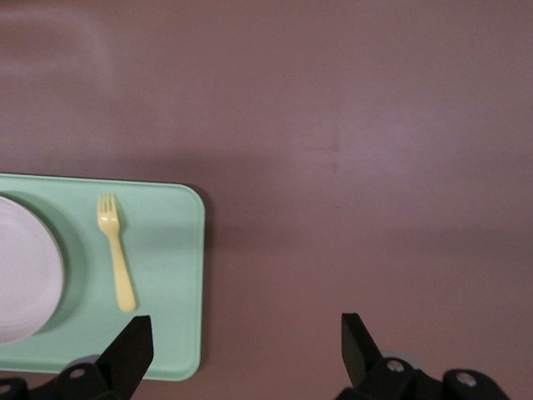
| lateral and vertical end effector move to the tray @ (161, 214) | 12.3 cm to the left, 1.4 cm up |
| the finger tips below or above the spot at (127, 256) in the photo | below |
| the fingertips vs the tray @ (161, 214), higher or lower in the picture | lower |
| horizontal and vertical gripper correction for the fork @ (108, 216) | 19.0 cm to the left, 1.3 cm up |
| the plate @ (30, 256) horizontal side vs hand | left |
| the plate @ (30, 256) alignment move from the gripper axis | 29.4 cm to the left, 4.0 cm down |
